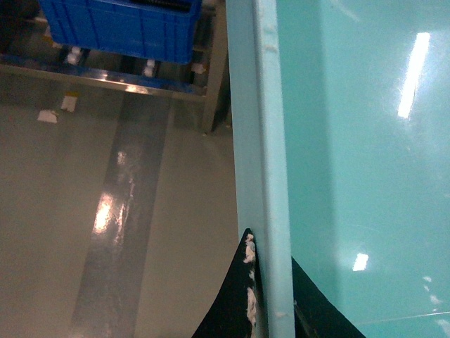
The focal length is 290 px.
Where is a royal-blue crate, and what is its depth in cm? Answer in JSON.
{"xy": [124, 27], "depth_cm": 72.2}
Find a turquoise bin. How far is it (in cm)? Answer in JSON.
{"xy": [341, 81], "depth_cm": 16.8}
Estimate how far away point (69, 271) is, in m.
0.84
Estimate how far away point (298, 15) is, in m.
0.17
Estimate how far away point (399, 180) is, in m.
0.17
